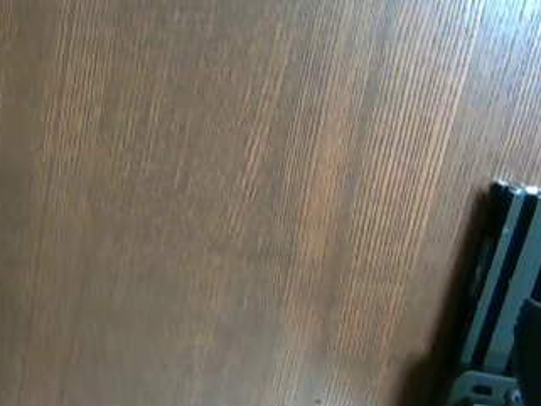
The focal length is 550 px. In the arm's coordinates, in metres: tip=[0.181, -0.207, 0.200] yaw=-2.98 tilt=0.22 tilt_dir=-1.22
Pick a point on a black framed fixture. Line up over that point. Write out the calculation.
Black framed fixture: pixel (538, 277)
Going straight down, the gripper lands at: (231, 123)
Offset right in the image: about 0.168 m
Offset up in the image: about -0.079 m
Image right, in the arm's axes = (cos(yaw), sin(yaw)) = (cos(-2.98), sin(-2.98)) = (-0.987, -0.161)
Image up, in the arm's axes = (-sin(yaw), cos(yaw)) = (0.161, -0.987)
Move = offset right * image right + offset up * image up = 0.168 * (-0.987, -0.161) + (-0.079) * (0.161, -0.987) = (-0.179, 0.051) m
New position = tip + move = (0.181, -0.207) + (-0.179, 0.051) = (0.002, -0.156) m
Distance to move = sqrt((-0.179)^2 + 0.051^2) = 0.186 m
Lined up already (within 0.02 m)? 0.186 >= 0.02, so no
